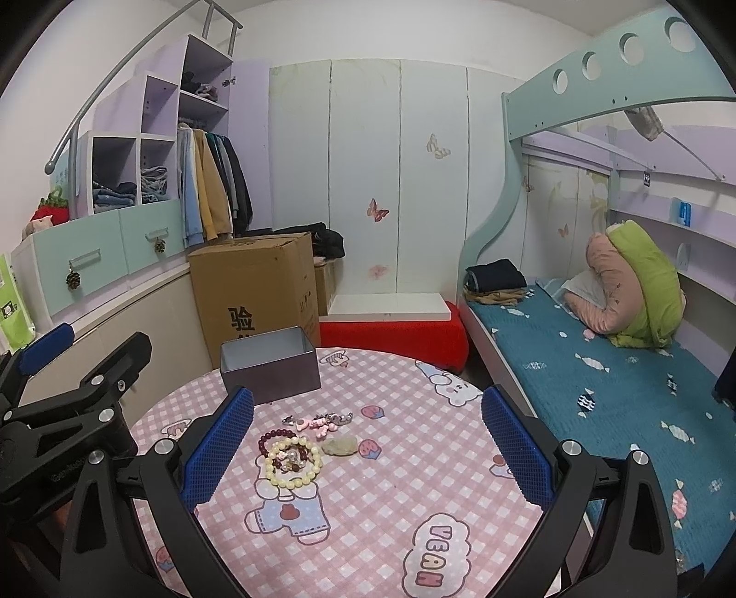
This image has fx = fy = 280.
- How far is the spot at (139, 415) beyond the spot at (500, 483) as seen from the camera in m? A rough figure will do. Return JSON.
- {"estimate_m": 0.4}
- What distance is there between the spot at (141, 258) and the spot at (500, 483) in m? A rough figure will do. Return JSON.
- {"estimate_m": 1.2}
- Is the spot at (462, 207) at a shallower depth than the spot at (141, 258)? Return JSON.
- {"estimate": false}
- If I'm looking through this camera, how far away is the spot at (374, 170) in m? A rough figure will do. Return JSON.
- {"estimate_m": 1.5}
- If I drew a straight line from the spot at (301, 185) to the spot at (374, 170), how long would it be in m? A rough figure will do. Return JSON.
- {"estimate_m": 0.4}
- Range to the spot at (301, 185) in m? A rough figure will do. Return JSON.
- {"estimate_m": 1.5}
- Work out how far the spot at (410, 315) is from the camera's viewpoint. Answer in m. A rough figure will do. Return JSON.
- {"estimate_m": 1.4}
